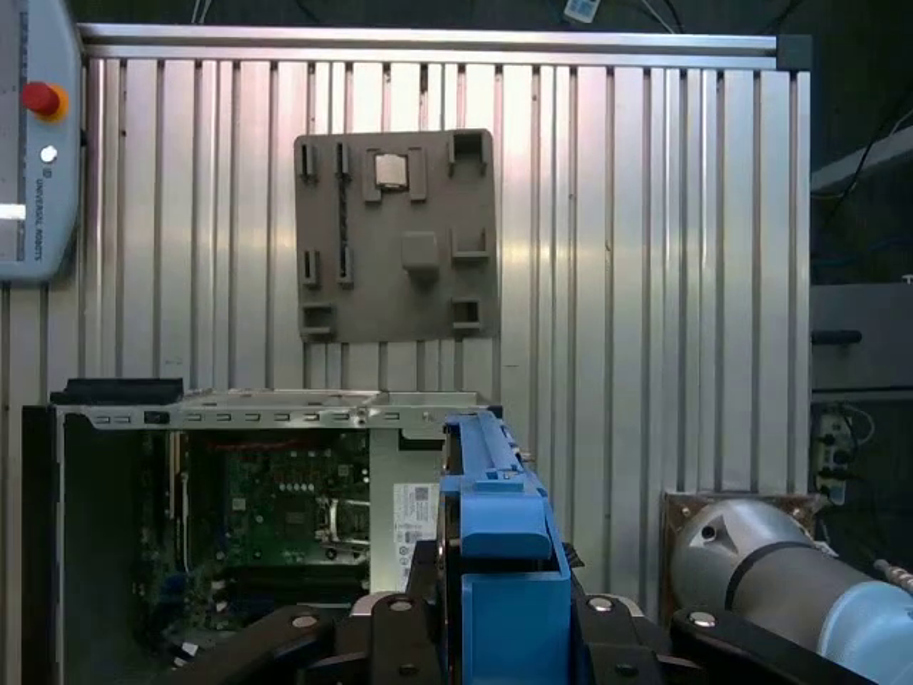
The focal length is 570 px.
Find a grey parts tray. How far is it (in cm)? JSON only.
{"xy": [422, 236], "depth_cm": 45.3}
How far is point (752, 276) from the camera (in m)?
0.602
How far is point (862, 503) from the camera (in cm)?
143.2
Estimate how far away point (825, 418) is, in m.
1.419
